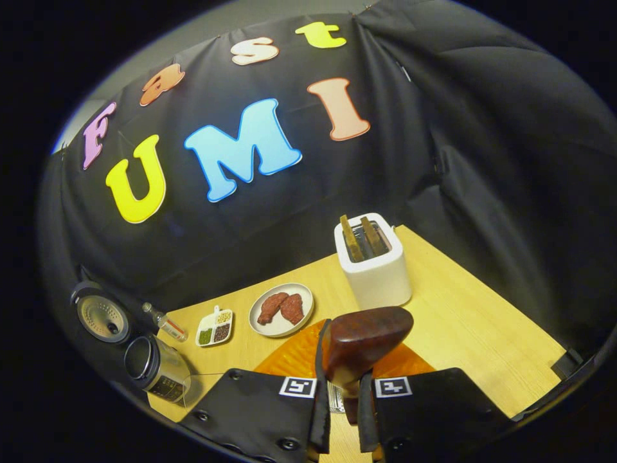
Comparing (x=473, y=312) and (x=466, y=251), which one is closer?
(x=473, y=312)

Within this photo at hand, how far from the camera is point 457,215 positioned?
64.4 cm

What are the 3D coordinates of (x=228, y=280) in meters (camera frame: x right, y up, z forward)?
(-0.314, -0.205, 0.729)

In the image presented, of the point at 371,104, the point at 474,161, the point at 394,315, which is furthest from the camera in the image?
the point at 371,104

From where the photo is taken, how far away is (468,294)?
0.310 m

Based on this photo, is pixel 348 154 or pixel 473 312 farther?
pixel 348 154

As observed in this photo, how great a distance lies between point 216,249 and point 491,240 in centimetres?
99.2

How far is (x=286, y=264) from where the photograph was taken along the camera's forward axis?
0.737 meters

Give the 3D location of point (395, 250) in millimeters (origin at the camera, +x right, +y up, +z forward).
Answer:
(150, -37, 330)

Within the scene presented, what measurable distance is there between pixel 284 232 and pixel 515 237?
2.718ft

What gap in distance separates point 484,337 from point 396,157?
72.3cm

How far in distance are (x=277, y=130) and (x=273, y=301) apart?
60.4 cm

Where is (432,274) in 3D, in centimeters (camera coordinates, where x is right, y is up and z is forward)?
(29.0, -11.8, 41.3)

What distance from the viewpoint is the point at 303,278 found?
62.4 centimetres

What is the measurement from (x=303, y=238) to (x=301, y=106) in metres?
0.540

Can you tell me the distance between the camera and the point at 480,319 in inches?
9.62

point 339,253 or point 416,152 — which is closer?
point 339,253

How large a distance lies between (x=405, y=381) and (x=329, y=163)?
699 mm

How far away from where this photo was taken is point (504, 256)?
0.466m

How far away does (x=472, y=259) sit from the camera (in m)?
0.608

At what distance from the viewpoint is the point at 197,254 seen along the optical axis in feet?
2.232

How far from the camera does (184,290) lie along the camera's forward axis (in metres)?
0.707

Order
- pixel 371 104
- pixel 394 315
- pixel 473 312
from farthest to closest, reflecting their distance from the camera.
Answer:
pixel 371 104 > pixel 473 312 > pixel 394 315
